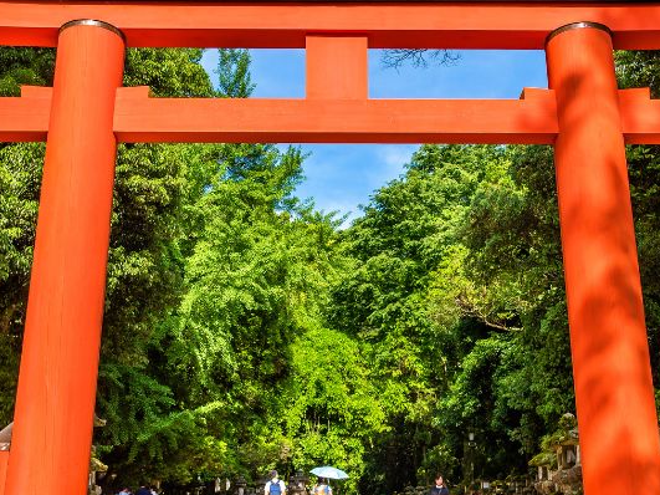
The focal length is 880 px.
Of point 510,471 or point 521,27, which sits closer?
point 521,27

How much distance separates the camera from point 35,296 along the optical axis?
16.5 feet

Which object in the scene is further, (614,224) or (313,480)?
(313,480)

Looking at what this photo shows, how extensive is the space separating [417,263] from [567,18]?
2327cm

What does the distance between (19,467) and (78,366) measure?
2.04ft

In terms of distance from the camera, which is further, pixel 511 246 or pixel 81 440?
pixel 511 246

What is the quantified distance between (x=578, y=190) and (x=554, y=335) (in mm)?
11035

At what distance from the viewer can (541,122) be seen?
566 cm

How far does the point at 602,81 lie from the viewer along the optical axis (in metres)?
5.57

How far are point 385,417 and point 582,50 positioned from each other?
878 inches

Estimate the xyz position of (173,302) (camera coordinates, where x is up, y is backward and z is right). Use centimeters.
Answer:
(-98, -1546, -274)

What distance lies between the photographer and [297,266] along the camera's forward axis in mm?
21457

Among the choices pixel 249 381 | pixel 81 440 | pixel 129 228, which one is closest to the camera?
pixel 81 440

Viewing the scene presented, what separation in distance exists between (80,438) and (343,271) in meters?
24.9

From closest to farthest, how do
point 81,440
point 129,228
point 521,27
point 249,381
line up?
point 81,440, point 521,27, point 129,228, point 249,381

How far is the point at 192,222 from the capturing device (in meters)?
18.9

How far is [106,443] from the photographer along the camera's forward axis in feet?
57.0

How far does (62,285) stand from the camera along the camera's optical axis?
199 inches

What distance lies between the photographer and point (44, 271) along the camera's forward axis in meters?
5.09

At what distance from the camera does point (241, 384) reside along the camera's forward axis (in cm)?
2122

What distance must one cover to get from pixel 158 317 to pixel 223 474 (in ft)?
33.6

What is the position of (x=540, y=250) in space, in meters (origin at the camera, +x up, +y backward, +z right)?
(-0.06, -14.88, 3.55)

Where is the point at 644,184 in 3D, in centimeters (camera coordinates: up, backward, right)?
(103, -1458, 519)
